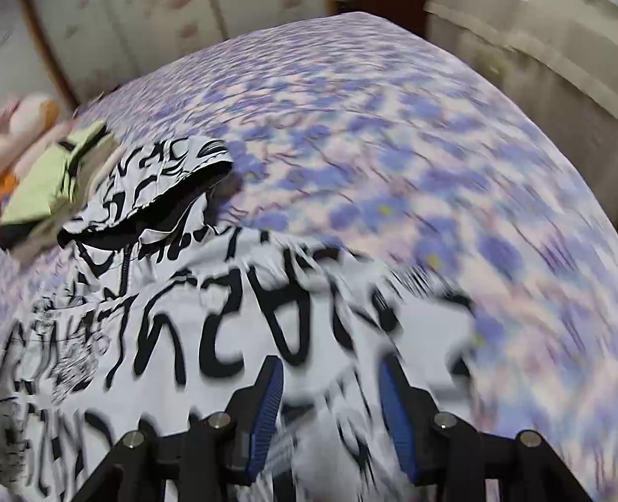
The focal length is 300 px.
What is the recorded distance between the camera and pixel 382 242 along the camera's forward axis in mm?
255

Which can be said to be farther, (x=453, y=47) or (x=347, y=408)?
(x=453, y=47)

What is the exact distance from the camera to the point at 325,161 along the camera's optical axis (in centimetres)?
33.4

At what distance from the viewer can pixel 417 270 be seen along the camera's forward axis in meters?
0.23

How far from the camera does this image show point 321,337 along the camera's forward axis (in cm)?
20.5

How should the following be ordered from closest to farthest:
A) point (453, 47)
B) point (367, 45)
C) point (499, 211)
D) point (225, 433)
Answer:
point (225, 433) < point (499, 211) < point (367, 45) < point (453, 47)

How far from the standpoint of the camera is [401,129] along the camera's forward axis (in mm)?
341

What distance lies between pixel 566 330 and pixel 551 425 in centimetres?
7.9

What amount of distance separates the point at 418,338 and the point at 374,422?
64mm

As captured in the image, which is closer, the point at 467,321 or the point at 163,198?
the point at 467,321

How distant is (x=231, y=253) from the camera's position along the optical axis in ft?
0.88

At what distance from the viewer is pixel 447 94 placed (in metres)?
0.38

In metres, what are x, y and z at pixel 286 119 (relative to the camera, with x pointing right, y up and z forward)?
(-0.036, 0.194, 0.409)

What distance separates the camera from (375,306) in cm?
20.6

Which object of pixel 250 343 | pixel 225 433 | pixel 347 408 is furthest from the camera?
pixel 250 343

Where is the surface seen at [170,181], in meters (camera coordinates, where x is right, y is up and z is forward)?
(-0.186, 0.097, 0.363)

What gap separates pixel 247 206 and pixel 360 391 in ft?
0.75

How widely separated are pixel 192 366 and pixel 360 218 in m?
0.19

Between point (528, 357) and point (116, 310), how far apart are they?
0.36 meters

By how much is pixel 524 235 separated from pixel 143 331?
347mm

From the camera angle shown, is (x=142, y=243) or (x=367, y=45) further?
(x=367, y=45)

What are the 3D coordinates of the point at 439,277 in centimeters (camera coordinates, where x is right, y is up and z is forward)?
(10.4, -1.9, 22.0)

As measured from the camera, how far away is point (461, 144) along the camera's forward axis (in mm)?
309
